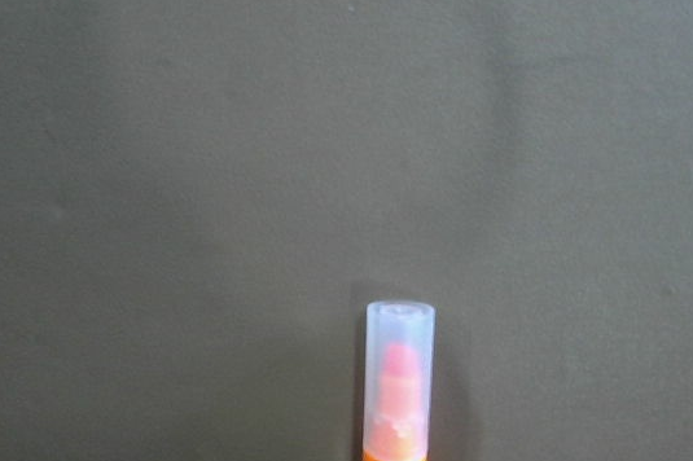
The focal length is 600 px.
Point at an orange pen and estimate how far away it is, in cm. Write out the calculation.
Location: (400, 325)
Endpoints: (364, 426), (428, 428)
Apparent size = √((428 − 364)² + (428 − 426)²) = 64 px
Physical size ≈ 1.5 cm
Depth = focal length × physical size / apparent size = 600 × 1.5 / 64 = 14.1 cm
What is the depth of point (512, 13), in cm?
13.7
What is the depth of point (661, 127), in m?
0.140
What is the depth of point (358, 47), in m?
0.138
